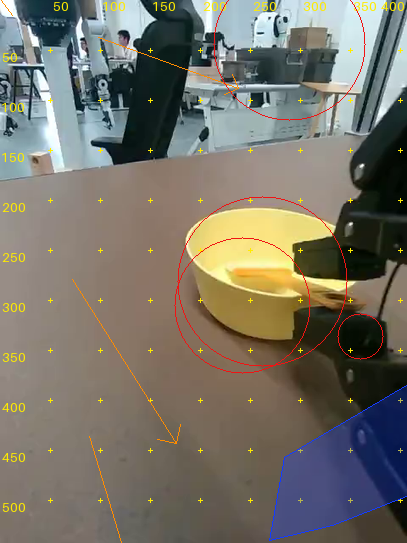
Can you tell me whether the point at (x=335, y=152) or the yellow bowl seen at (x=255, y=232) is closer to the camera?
The closer one is the yellow bowl seen at (x=255, y=232).
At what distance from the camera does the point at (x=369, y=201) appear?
That's 99mm.
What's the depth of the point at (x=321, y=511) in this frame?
Close to 131mm.
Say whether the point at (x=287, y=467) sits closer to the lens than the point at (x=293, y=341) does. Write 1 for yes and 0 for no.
1
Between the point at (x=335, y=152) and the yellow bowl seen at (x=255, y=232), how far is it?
Approximately 477mm.
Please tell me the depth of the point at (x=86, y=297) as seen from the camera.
It's about 242mm away.
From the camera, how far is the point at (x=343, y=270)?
Roughly 113mm from the viewpoint.
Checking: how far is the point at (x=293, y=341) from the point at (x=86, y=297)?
Around 151mm, point to point.
